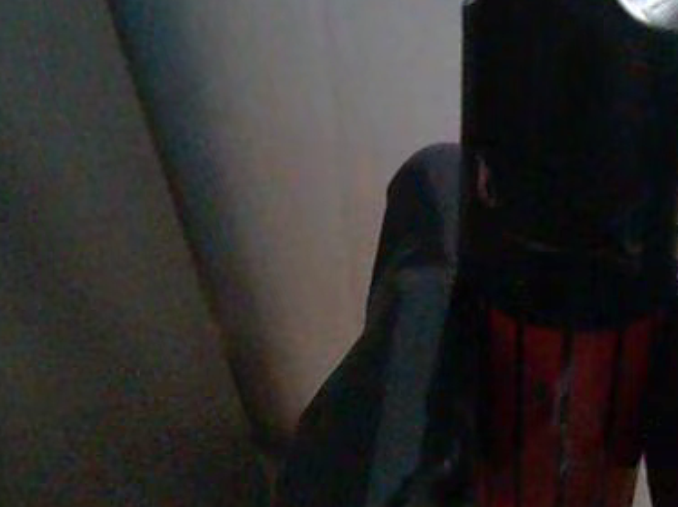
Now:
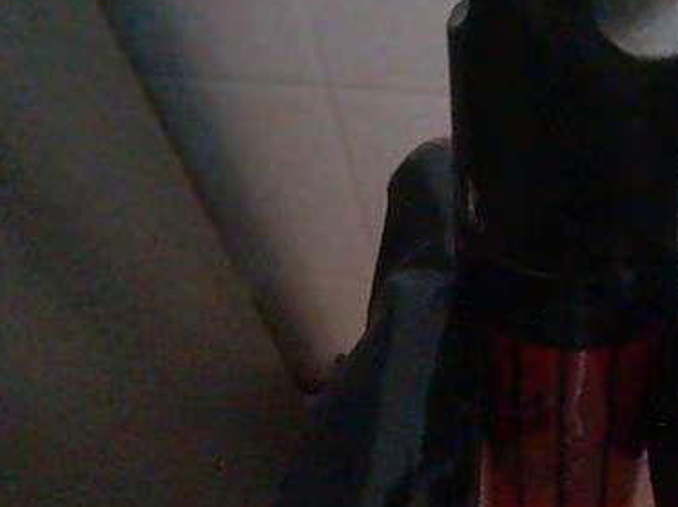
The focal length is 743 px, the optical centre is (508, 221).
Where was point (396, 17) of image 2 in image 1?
[419, 102]
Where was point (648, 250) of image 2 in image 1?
on the gripper
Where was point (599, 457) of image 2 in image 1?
on the gripper
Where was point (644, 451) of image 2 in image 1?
on the gripper
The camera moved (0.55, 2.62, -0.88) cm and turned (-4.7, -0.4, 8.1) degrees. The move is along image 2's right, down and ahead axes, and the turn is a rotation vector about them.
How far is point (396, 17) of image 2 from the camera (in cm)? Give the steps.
Match in image 1: (419, 102)
Lens distortion: small
Without the rotation = (419, 102) rotated by (4.7, 0.4, -8.1) degrees = (402, 53)
Shift in y = 53 - 17 = 36 px
Pixels from centre = 53 - 221 = -168 px
Depth = (focal length * move down - pixels from centre * move ahead) / shift = (743 * 2.62 - (-168) * (-0.88)) / 36 = (1946.66 - 147.84) / 36 = 1798.82 / 36 = 50.0 cm
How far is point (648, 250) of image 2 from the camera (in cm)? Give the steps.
Match in image 1: it moves with the camera, so can't triangulate
Depth by eye ≈ 7.1 cm
